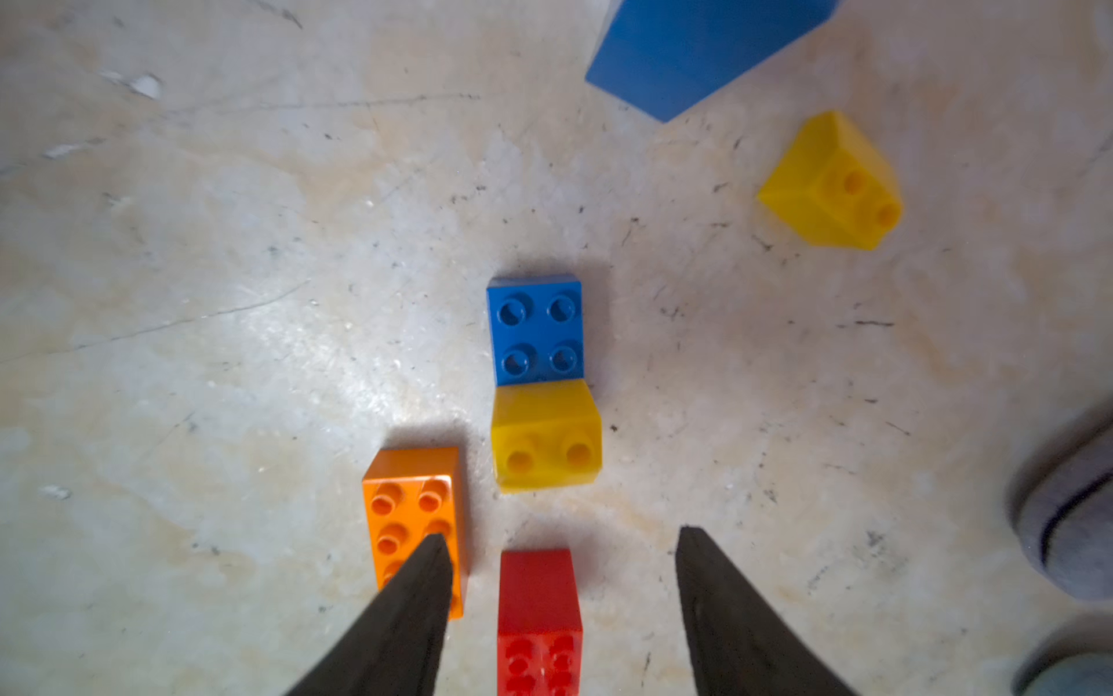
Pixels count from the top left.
[request] How wide is the yellow brick seen at (546, 424), for grasping purposes in centimetres? Reply in plain English.
[reply] Around 3.1 centimeters across.
[request] Could you tell me whether the blue brick seen at (535, 308) would fit into a gap 5 centimeters wide? Answer yes or no.
[reply] yes
[request] What's the spatial distance between the blue brick seen at (535, 308) and the yellow brick seen at (546, 424) in centimetres? Reply in plain English.
[reply] About 3.8 centimeters.
